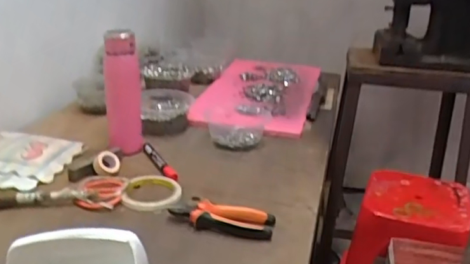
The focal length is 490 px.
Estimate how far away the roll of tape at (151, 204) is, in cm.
77.9
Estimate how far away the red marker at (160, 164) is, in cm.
88.0
